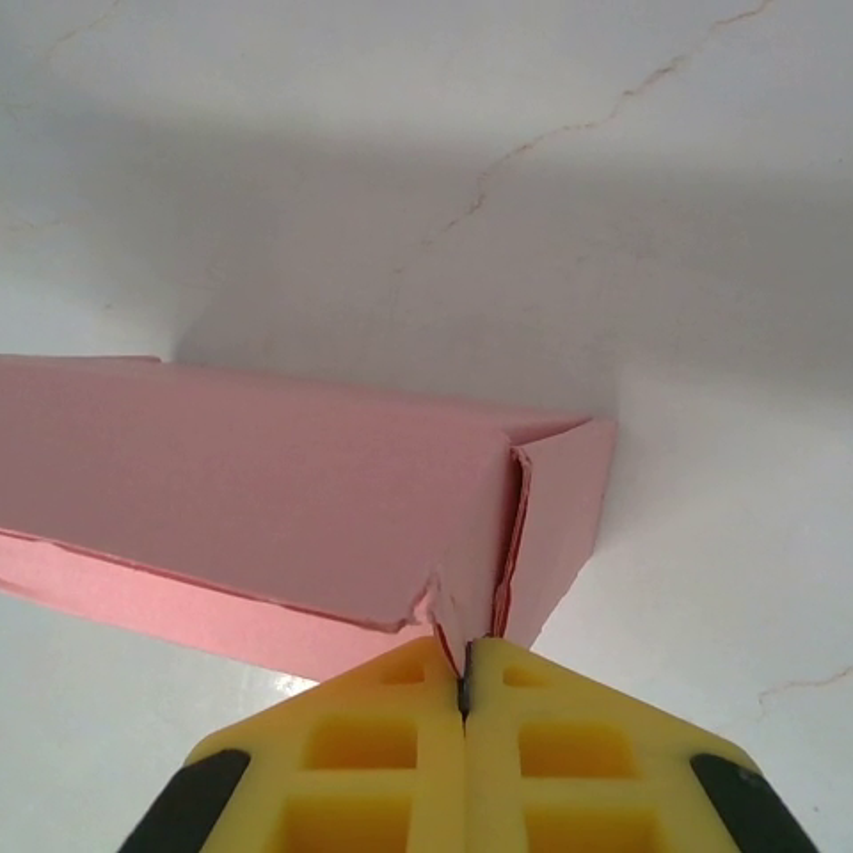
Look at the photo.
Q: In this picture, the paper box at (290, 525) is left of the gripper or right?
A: To reach the paper box at (290, 525), the hand has to go left.
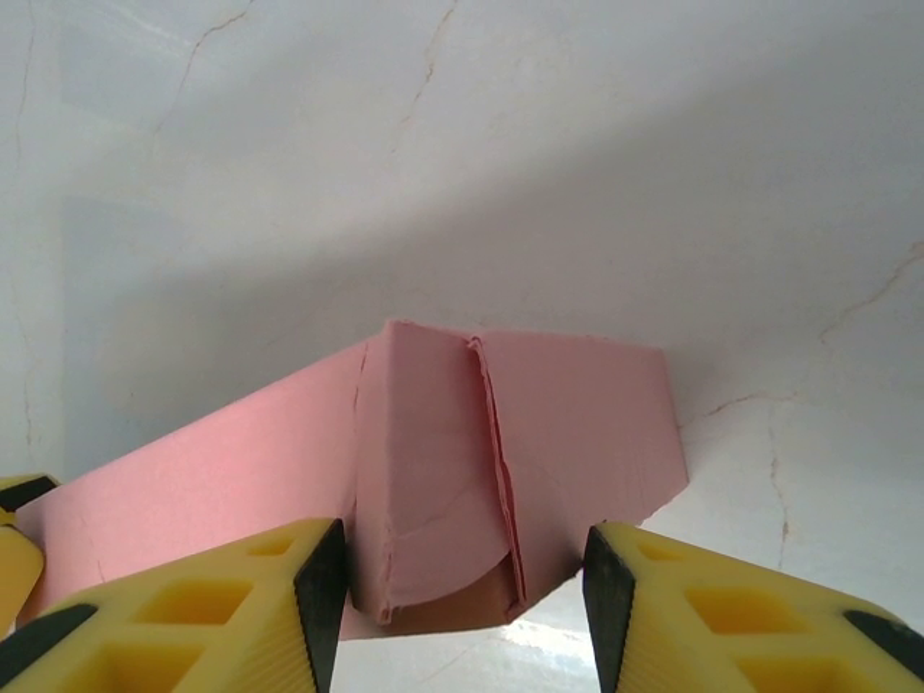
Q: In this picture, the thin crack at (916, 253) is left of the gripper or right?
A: To reach the thin crack at (916, 253), the hand has to go right.
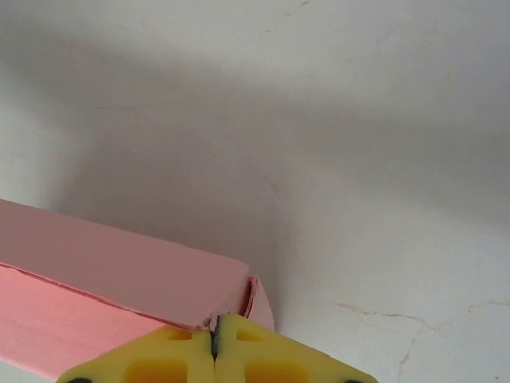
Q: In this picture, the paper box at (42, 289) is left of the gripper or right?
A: To reach the paper box at (42, 289), the hand has to go left.
